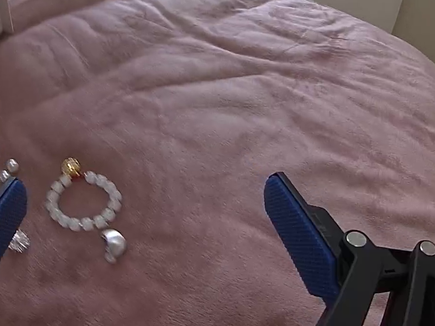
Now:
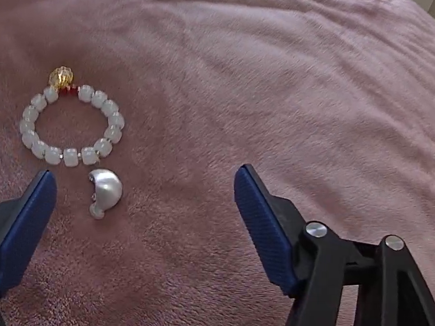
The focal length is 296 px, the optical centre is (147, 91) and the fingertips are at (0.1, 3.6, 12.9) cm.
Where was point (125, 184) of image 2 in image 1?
[127, 238]
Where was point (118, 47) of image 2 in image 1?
[110, 139]
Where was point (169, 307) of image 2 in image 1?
[166, 313]
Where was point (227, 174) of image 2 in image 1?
[196, 222]
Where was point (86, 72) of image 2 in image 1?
[89, 161]
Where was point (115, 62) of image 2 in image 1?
[109, 151]
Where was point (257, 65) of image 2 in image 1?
[218, 135]
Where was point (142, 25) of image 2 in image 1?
[125, 117]
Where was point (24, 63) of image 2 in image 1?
[41, 158]
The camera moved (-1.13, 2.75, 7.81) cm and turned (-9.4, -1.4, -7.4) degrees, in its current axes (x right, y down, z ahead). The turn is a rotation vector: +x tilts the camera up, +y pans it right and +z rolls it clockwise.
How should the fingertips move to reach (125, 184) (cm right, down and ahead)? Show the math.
Same point in image 1: (127, 238)
Lens distortion: too large to triangulate
Estimated depth ~ 15.9 cm
Right of the camera = (x - centre x) * depth / focal length = (125 - 147) * 15.9 / 296 = -1.2 cm
Down from the camera = (y - centre y) * depth / focal length = (184 - 91) * 15.9 / 296 = 5.0 cm
From the fingertips = (right, down, depth) - fingertips = (-1.2, 5.0, 15.9) - (0.1, 3.6, 12.9) = (-1.3, 1.4, 3.0) cm
If I closed now, would that point be between the fingertips? no
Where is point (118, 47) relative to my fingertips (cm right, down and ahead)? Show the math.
Same point in image 1: (110, 139)
Lens distortion: small
With the camera's turn undone = (110, 139) rotated by (9.4, 1.4, 7.4) degrees = (115, 85)
Shift in y = 85 - 47 = 38 px
Pixels from centre = 85 - 91 = -6 px
Depth = (focal length * move down - pixels from centre * move ahead) / shift = (296 * 2.75 - (-6) * 7.81) / 38 = (814 - (-46.86)) / 38 = 860.86 / 38 = 22.7 cm
Right of the camera = (x - centre x) * depth / focal length = (118 - 147) * 22.7 / 296 = -2.2 cm
Down from the camera = (y - centre y) * depth / focal length = (47 - 91) * 22.7 / 296 = -3.4 cm
From the fingertips = (right, down, depth) - fingertips = (-2.2, -3.4, 22.7) - (0.1, 3.6, 12.9) = (-2.3, -7.0, 9.8) cm
If I closed now, would that point be between the fingertips? no
